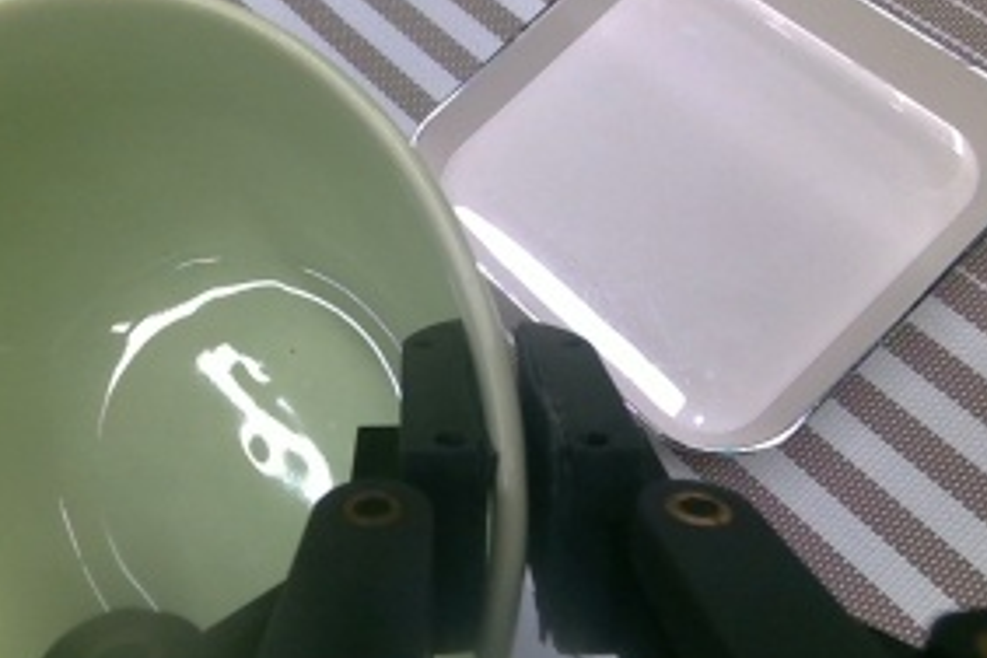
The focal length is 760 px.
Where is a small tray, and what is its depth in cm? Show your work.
Location: (722, 155)
Edge pixels: (559, 0), (893, 324)
Apparent span = sqrt((893 - 559)^2 + (324 - 0)^2) = 465 px
Physical span: about 15.3 cm
Distance = focal length * physical span / apparent span = 760 * 15.3 / 465 = 25.0 cm
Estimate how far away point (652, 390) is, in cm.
23.7
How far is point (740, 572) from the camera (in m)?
0.061
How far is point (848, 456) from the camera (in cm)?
22.3
